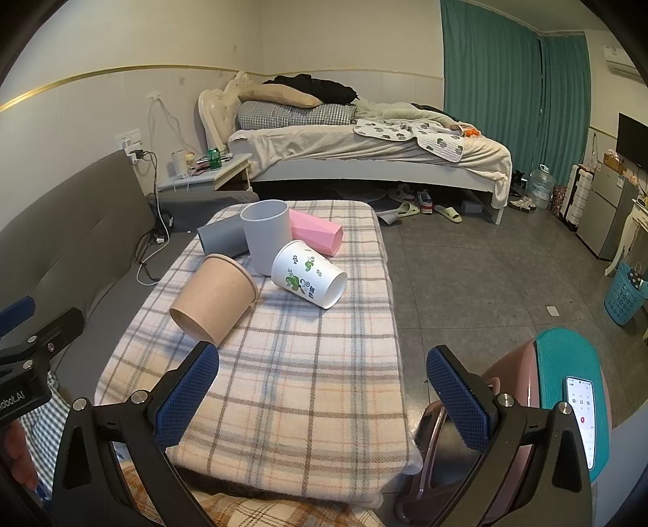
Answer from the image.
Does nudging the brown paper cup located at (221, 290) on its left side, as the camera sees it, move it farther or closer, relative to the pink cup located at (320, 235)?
closer
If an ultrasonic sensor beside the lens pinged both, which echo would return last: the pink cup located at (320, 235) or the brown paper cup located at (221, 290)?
the pink cup
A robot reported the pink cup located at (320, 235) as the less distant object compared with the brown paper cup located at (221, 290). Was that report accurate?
no
